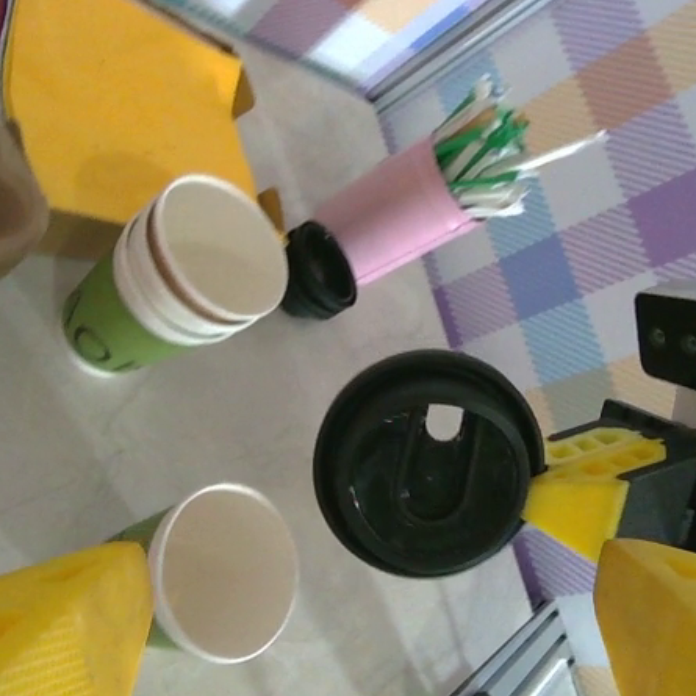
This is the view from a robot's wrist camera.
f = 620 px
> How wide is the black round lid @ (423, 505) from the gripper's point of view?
8.0 cm
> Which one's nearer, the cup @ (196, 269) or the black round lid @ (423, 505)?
the black round lid
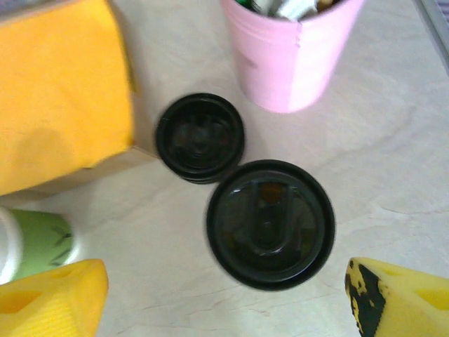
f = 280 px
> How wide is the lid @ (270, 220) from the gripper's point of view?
8.4 cm
